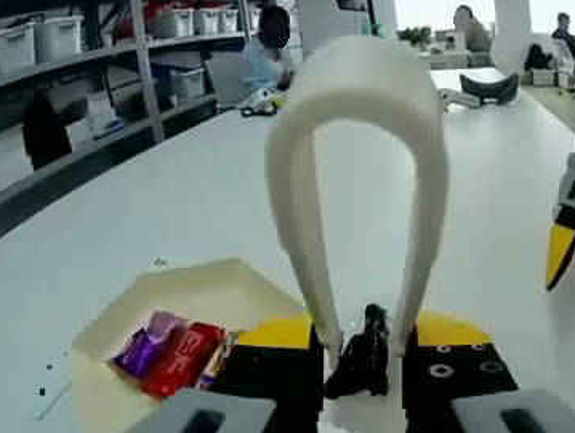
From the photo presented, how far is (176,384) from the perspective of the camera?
0.690ft

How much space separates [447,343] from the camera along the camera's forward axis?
0.08m

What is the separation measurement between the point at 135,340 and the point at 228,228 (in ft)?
0.73

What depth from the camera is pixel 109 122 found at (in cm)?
207.8

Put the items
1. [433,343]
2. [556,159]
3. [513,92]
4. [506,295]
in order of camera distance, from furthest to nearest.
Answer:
[513,92], [556,159], [506,295], [433,343]

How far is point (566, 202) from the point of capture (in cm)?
19.2

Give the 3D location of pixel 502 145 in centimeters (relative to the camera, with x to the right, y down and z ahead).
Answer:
(37.3, -11.8, 49.7)

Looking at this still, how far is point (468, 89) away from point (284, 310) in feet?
2.66

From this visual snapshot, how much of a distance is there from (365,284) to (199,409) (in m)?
0.25

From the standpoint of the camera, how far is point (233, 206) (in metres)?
0.51

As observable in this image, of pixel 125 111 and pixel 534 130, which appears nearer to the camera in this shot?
pixel 534 130

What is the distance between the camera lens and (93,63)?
2.06 meters

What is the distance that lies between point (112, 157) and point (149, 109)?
0.58 m

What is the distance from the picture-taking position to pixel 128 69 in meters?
2.48

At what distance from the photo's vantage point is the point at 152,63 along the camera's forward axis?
2788mm

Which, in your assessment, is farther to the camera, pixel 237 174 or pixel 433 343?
pixel 237 174

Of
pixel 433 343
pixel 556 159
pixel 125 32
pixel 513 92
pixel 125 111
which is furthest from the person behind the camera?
pixel 125 111

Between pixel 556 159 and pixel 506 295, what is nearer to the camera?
pixel 506 295

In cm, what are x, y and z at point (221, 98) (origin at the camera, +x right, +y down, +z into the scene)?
(-48.5, -79.9, 224.9)

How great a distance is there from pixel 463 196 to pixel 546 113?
0.49 m

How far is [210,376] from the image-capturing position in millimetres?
227

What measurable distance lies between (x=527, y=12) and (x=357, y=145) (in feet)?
18.03

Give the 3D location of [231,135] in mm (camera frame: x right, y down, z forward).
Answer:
(-169, -229, 963)
